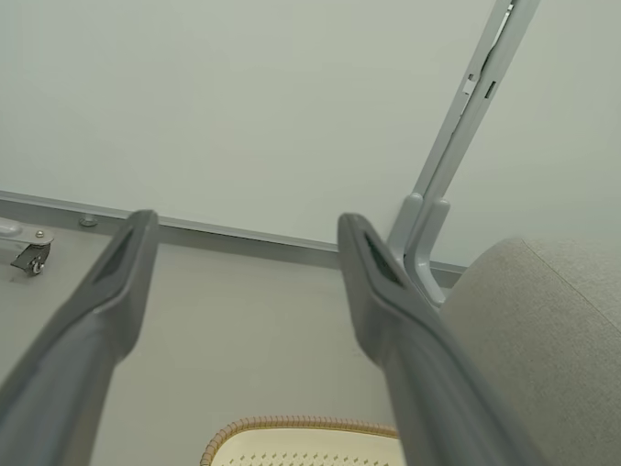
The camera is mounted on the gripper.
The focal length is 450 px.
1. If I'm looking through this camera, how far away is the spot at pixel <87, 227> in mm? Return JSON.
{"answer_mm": 918}
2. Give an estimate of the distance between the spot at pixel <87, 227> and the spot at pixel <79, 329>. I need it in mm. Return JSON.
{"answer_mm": 957}
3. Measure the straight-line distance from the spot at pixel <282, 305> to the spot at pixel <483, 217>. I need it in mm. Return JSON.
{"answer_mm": 511}
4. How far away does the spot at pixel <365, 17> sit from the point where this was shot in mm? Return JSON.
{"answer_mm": 796}
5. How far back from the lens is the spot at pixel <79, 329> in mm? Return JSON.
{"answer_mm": 70}
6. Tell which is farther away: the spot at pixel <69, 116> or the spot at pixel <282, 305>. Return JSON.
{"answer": "spot at pixel <282, 305>"}
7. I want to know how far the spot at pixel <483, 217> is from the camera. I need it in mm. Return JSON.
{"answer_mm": 1094}
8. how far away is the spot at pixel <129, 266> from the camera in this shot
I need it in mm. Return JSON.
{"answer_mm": 83}
